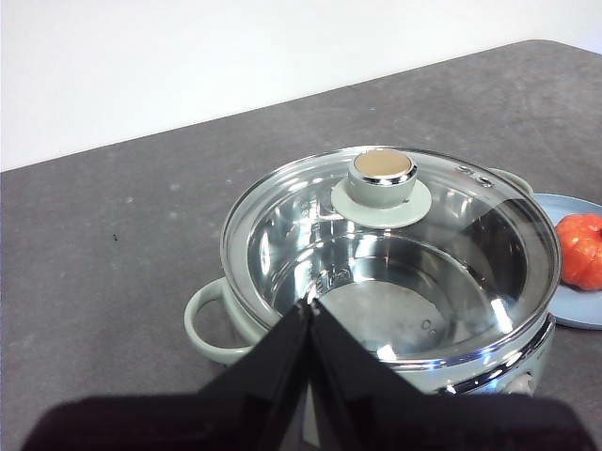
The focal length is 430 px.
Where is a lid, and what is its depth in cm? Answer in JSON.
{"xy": [444, 282], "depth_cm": 36.5}
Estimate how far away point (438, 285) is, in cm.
37.1
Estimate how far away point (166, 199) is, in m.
0.607
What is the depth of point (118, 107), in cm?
72.0
